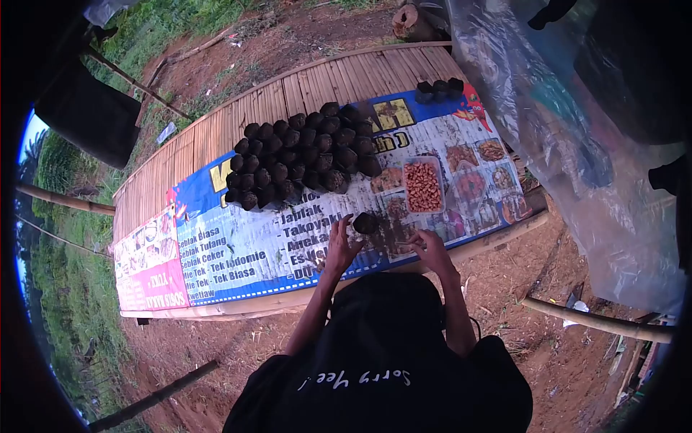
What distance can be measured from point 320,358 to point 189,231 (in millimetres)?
795

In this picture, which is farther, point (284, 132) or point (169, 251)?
point (169, 251)

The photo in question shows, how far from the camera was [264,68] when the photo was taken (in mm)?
2004

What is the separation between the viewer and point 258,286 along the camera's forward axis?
26.62 inches

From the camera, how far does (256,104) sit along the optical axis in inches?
30.39

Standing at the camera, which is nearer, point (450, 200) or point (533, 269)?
point (450, 200)

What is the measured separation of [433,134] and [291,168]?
0.474 m

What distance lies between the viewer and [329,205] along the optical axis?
2.225 feet

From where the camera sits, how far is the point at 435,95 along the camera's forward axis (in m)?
0.632

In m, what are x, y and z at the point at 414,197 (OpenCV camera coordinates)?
(0.173, -0.059, 0.618)

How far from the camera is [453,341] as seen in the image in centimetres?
39.4

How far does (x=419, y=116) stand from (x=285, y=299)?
76.5cm

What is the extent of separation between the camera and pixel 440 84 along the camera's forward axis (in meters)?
0.613

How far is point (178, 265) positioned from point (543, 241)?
2.327 meters

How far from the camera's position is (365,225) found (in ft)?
1.953

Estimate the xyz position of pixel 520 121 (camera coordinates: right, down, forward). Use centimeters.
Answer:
(78.3, -45.7, 75.0)

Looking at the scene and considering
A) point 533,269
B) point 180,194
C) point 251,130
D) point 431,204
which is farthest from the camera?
point 533,269

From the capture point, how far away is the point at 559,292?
119.5 centimetres

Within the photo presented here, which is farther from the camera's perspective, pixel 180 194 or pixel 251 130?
pixel 180 194

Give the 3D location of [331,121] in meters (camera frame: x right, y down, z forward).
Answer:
(-0.071, -0.300, 0.637)

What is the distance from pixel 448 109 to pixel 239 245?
0.884 m

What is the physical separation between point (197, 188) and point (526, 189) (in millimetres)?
2054

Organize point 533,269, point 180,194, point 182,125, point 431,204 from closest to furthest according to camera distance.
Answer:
point 431,204 < point 180,194 < point 533,269 < point 182,125
